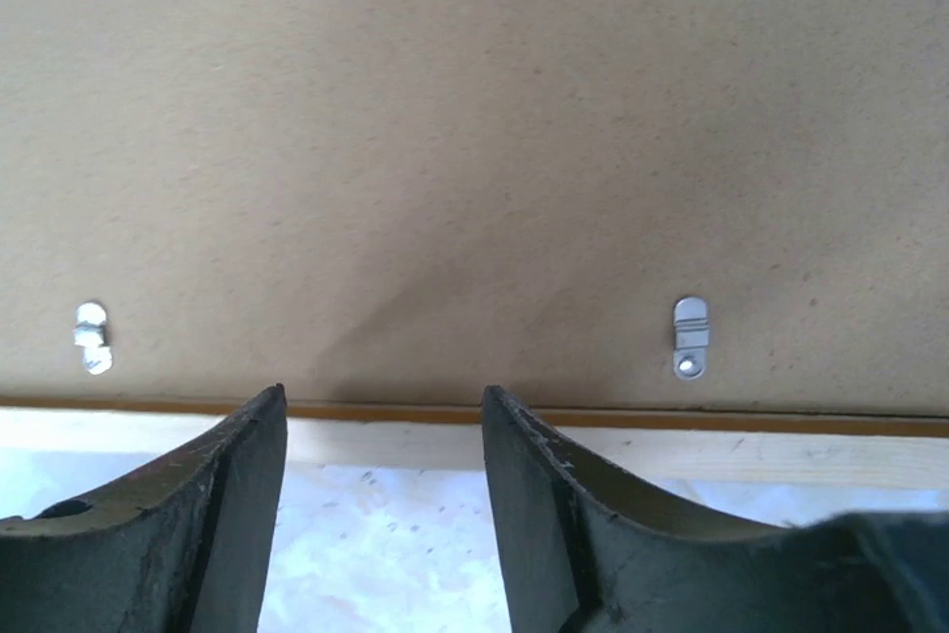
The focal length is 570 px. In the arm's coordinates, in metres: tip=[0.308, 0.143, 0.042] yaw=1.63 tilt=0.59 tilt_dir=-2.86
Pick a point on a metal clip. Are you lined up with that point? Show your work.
Metal clip: pixel (692, 313)
Spot straight below the gripper: (392, 378)
Offset right in the image: about 0.077 m
Offset up in the image: about 0.024 m
Image right, in the arm's axes = (cos(yaw), sin(yaw)) = (cos(1.63), sin(1.63)) = (-0.059, 0.998)
Image up, in the arm's axes = (-sin(yaw), cos(yaw)) = (-0.998, -0.059)
Move = offset right * image right + offset up * image up = 0.077 * (-0.059, 0.998) + 0.024 * (-0.998, -0.059) = (-0.028, 0.075) m
New position = tip + move = (0.308, 0.143) + (-0.028, 0.075) = (0.280, 0.218) m
Length of the move = sqrt((-0.028)^2 + 0.075^2) = 0.080 m
Lined up (within 0.02 m)? 0.080 >= 0.02, so no
